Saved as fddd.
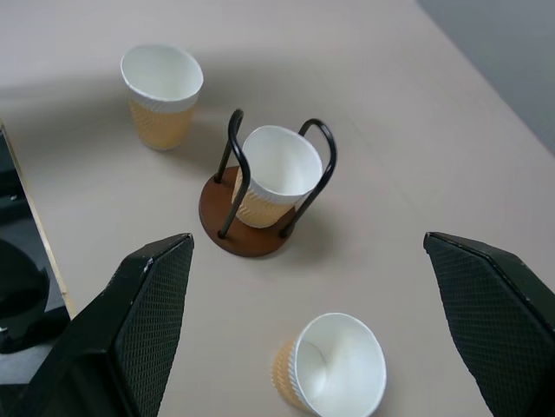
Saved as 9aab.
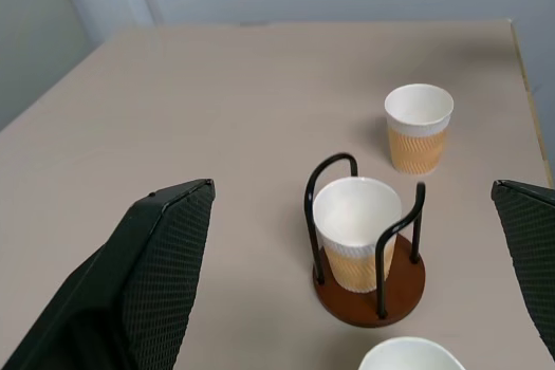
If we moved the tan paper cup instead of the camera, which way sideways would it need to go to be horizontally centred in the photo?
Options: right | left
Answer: left
